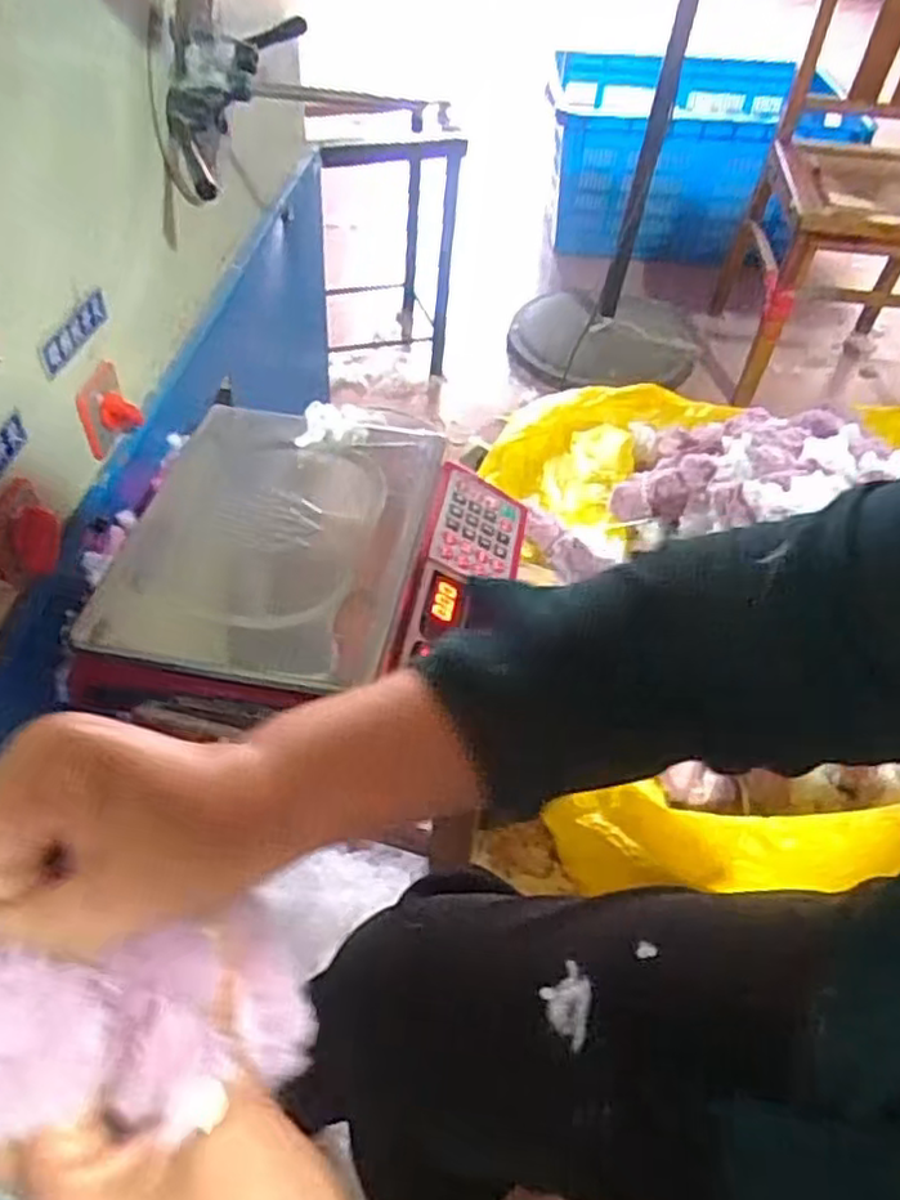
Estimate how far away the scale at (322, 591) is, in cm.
69.9
